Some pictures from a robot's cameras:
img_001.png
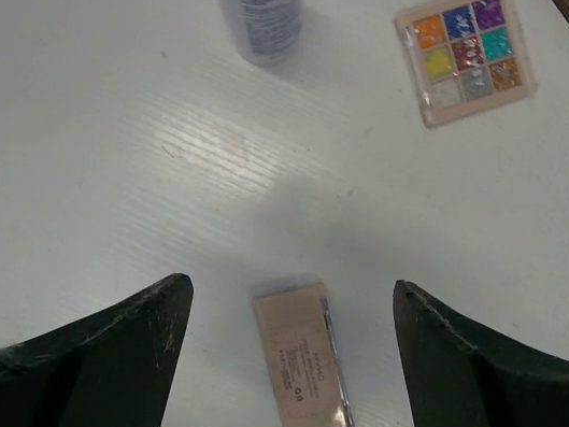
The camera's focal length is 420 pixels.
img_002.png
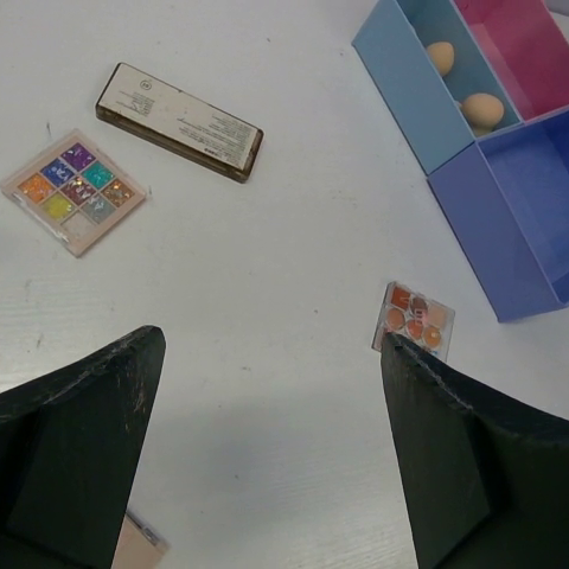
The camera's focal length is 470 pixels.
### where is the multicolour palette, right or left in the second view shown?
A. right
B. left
B

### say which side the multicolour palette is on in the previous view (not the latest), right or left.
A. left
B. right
B

